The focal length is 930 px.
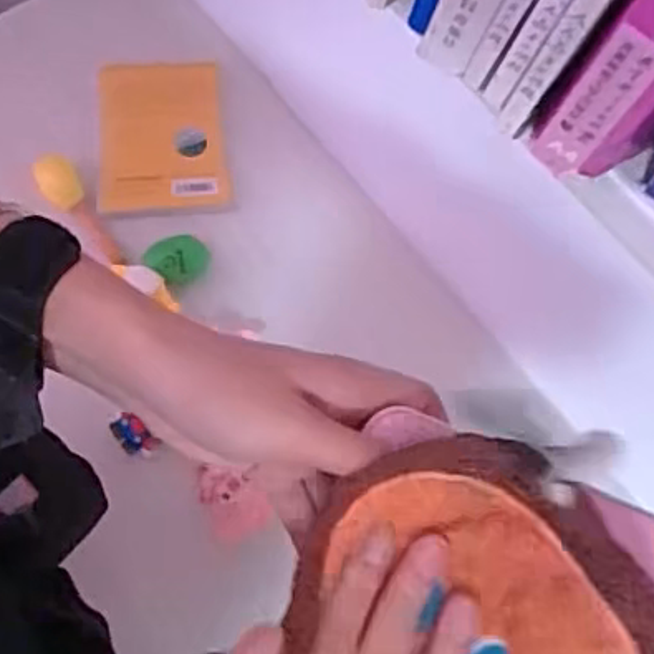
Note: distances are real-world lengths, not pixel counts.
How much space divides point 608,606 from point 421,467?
73mm

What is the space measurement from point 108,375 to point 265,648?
119 mm

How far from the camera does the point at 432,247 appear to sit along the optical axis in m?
0.74

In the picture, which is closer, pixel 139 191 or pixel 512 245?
pixel 512 245

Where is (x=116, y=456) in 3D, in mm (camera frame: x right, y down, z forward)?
(-163, 99, 717)

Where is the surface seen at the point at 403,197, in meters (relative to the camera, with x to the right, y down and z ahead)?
(0.059, -0.104, 0.746)

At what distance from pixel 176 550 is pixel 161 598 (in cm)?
3.6

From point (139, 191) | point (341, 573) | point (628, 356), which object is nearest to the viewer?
point (341, 573)

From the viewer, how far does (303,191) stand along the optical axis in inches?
30.80

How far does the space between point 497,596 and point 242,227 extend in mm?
481

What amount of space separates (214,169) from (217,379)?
0.46 metres

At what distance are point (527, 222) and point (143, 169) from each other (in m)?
0.32

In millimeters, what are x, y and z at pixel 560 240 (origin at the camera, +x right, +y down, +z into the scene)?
(153, -59, 644)

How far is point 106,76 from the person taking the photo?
0.79m

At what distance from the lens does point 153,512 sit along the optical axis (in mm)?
717

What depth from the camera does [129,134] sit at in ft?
2.56

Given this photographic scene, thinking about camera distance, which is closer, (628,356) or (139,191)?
(628,356)

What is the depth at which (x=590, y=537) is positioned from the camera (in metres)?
0.34

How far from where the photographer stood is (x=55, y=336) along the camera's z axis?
1.217 feet

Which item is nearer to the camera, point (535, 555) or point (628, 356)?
point (535, 555)

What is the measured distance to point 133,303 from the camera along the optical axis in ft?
1.19

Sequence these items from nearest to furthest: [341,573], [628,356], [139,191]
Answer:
[341,573] → [628,356] → [139,191]

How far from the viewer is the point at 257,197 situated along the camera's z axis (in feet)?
2.58
